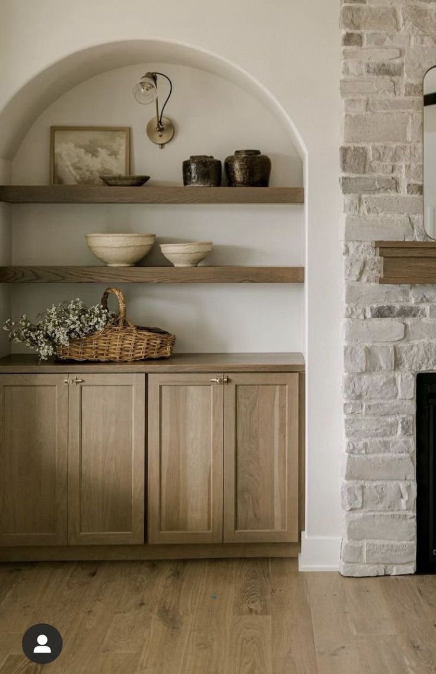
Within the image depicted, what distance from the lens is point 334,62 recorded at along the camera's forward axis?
3449 millimetres

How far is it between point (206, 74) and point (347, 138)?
90 centimetres

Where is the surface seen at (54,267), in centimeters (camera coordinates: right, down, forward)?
(-77, -33, 365)

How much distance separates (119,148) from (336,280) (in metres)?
1.30

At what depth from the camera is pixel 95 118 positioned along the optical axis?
3912mm

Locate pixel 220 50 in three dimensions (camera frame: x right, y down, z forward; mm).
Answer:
(11, -1271, 3451)

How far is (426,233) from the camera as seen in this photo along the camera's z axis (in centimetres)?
342

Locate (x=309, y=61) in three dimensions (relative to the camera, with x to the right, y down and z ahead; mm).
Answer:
(405, -1219, 3453)

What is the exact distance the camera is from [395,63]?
3.38 meters

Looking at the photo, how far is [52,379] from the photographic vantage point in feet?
11.6

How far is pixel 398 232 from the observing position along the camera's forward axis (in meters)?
3.41

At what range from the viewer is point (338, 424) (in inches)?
140

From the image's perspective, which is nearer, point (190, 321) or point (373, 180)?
point (373, 180)

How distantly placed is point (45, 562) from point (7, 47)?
235 centimetres

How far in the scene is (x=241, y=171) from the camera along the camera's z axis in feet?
12.1

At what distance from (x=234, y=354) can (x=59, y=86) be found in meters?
1.57

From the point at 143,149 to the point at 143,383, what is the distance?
122cm

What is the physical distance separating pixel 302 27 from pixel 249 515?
2.21 metres

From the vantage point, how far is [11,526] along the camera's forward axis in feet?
11.7
